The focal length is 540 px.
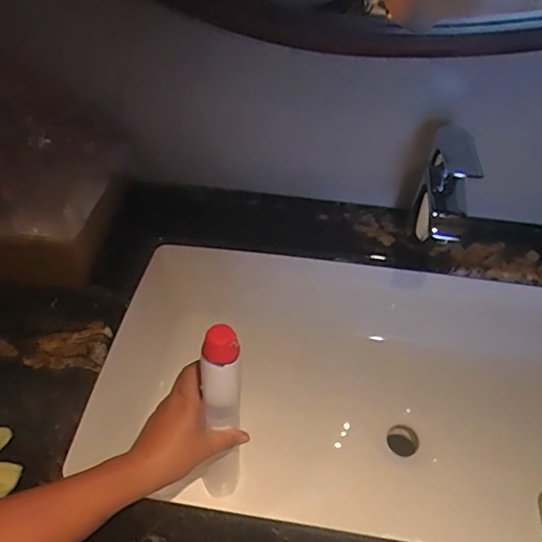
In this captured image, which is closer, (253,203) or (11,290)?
(11,290)

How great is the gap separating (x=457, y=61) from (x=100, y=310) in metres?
0.51

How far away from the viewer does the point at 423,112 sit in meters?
0.68

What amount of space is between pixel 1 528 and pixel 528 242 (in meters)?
0.71

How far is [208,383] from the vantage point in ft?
1.64

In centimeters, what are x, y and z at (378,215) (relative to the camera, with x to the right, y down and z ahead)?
(15.9, -8.1, 79.9)

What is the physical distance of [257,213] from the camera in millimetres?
800

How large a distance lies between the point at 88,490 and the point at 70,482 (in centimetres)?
1.6

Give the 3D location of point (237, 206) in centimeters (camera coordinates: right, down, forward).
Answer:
(-4.9, -9.6, 80.1)

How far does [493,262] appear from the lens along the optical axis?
2.427 feet

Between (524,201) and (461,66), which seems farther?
(524,201)

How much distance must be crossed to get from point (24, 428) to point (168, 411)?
0.519 feet

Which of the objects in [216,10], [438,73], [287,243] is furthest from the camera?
[287,243]

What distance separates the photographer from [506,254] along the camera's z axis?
74.6cm

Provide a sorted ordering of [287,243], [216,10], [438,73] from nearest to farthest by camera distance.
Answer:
[216,10]
[438,73]
[287,243]

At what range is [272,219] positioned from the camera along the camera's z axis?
79.4 centimetres

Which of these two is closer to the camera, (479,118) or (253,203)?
(479,118)

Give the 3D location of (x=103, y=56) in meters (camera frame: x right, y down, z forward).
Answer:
(-0.220, -0.282, 0.713)

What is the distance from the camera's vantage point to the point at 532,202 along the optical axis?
2.515ft

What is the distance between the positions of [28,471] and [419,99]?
594 mm

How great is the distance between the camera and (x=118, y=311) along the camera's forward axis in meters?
0.66

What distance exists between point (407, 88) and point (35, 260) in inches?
19.45

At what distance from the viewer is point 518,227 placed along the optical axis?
0.78m
